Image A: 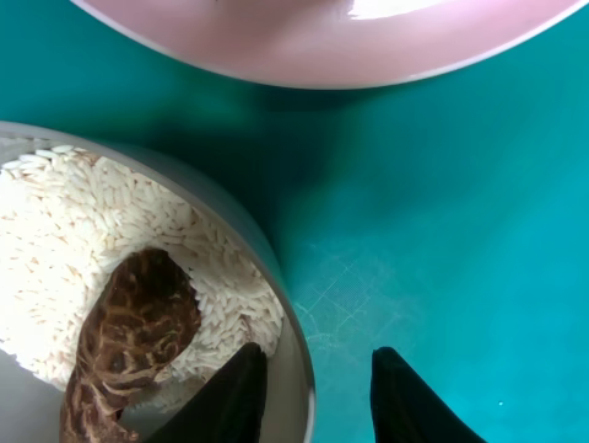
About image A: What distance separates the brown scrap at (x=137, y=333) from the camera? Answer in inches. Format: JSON {"estimate_in": 4.1}
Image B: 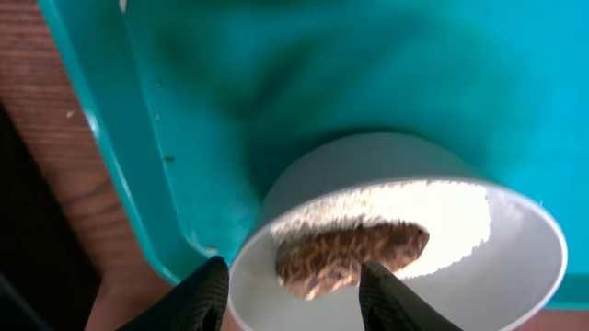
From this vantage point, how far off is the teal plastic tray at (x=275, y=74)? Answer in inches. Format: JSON {"estimate_in": 4.4}
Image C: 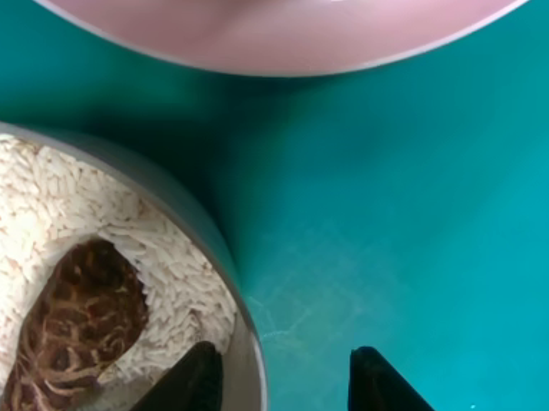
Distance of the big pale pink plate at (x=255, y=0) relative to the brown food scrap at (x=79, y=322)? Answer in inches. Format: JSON {"estimate_in": 3.5}
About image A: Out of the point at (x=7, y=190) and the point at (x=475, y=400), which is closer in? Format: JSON {"estimate": "point at (x=7, y=190)"}
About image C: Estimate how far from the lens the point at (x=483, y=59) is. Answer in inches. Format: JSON {"estimate_in": 4.8}
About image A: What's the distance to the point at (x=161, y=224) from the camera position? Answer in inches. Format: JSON {"estimate_in": 4.4}
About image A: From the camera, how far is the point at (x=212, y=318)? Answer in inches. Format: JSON {"estimate_in": 4.7}
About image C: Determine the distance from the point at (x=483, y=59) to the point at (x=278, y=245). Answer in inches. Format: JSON {"estimate_in": 3.1}
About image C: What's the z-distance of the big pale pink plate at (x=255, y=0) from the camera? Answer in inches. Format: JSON {"estimate_in": 4.2}
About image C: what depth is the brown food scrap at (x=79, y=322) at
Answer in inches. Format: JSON {"estimate_in": 4.5}
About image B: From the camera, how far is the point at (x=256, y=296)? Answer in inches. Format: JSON {"estimate_in": 5.2}
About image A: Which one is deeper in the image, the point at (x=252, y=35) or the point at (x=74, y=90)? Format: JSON {"estimate": "point at (x=74, y=90)"}
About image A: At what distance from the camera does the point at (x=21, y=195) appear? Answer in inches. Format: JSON {"estimate_in": 4.3}
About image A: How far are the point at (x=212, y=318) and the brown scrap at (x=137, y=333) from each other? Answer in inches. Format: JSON {"estimate_in": 0.9}
